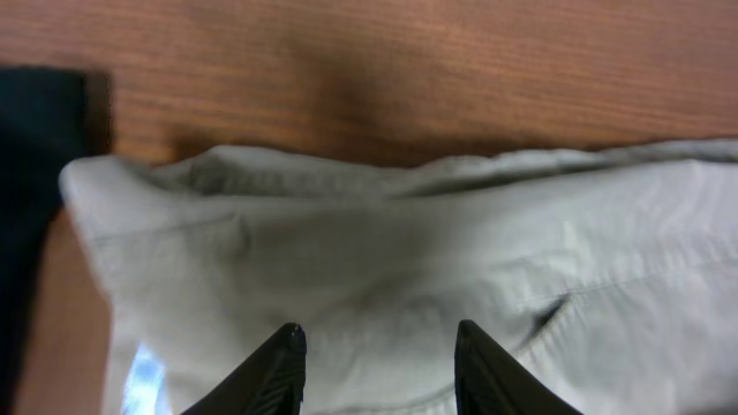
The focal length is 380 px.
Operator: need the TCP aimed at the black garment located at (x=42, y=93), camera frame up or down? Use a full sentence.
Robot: In image space, the end effector points at the black garment located at (x=42, y=93) after moving up.
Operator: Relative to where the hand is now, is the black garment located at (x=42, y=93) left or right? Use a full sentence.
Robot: Compared with the jaws, the black garment located at (x=42, y=93) is off to the left.
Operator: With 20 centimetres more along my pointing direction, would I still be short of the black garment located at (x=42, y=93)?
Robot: No
